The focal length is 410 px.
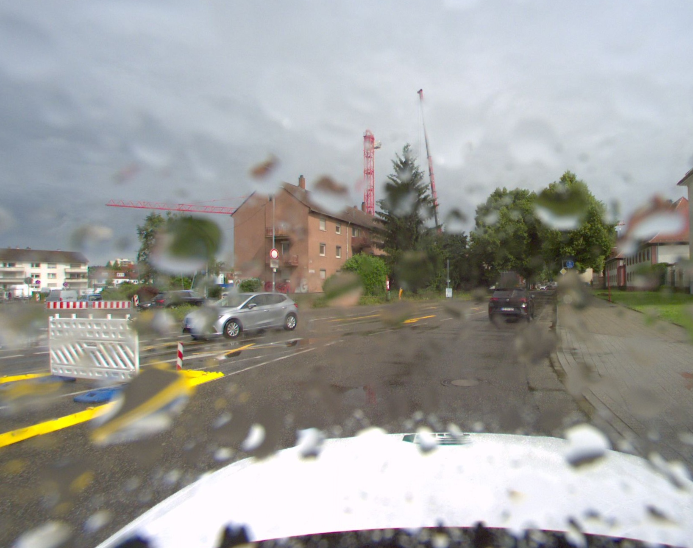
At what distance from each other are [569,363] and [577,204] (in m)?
27.9

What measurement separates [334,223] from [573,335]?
37925 millimetres

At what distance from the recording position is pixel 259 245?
46.2 metres

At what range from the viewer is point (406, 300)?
37.7 metres

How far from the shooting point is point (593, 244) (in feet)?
99.4

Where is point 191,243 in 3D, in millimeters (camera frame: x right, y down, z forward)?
(-22292, -4444, 67933)

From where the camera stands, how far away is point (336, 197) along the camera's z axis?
5669cm

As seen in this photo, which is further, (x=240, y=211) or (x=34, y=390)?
(x=240, y=211)

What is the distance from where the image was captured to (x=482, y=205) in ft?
220

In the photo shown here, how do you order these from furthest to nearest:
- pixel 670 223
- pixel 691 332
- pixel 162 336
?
pixel 670 223
pixel 691 332
pixel 162 336

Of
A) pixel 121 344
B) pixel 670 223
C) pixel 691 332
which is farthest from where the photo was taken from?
pixel 670 223

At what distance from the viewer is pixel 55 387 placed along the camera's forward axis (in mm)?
7768

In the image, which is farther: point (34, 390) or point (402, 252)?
point (402, 252)

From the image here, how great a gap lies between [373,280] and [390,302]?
9774mm

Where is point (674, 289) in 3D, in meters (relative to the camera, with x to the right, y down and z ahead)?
(38.28, 1.76, 41.58)

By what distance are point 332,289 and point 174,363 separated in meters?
33.2

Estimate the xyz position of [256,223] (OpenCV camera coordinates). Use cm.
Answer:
(-903, -527, 4643)

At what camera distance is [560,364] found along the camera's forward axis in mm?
7414

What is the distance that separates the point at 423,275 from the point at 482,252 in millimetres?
13022

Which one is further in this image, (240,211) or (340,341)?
(240,211)

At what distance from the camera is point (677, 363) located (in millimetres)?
6721

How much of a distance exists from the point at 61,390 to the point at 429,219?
142 feet

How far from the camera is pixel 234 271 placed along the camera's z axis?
46690 mm
